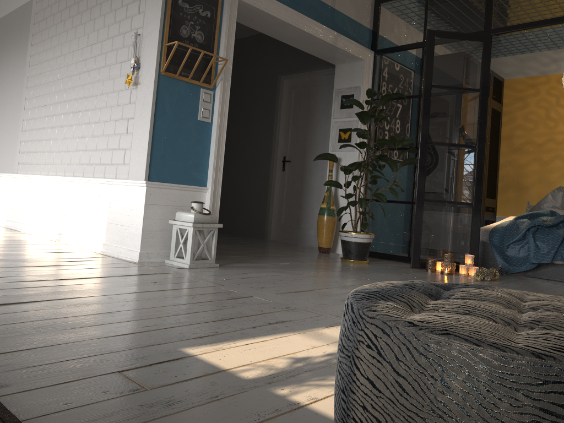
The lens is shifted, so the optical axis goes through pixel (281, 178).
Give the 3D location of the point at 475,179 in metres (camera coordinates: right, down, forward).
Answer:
(1.86, 0.02, 4.67)

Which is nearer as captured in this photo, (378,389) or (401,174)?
(378,389)

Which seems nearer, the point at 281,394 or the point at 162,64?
the point at 281,394

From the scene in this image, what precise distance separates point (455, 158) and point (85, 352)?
3973mm

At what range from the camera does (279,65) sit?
686cm

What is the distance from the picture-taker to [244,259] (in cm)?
430

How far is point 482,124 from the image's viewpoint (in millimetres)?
4703

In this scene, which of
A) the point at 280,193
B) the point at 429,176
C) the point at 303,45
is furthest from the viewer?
the point at 280,193

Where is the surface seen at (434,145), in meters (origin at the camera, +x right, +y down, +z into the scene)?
(1.47, -0.31, 4.68)

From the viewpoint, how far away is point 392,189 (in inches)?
188

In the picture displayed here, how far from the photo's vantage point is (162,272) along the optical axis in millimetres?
3182

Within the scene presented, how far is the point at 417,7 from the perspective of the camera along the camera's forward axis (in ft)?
17.5

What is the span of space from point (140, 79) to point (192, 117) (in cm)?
48

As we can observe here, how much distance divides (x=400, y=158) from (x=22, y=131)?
163 inches

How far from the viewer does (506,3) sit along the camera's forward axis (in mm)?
4690

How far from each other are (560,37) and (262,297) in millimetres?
5848

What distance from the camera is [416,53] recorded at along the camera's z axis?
17.4 ft

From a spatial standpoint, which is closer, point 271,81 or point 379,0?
point 379,0

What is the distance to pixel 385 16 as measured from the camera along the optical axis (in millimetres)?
5626

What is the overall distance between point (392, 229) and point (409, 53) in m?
1.95

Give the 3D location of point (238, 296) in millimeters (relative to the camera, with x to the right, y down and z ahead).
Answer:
(-231, 632, 2600)

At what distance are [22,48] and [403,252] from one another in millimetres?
4916

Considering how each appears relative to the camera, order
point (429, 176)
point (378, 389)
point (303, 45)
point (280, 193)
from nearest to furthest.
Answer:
point (378, 389) → point (429, 176) → point (303, 45) → point (280, 193)
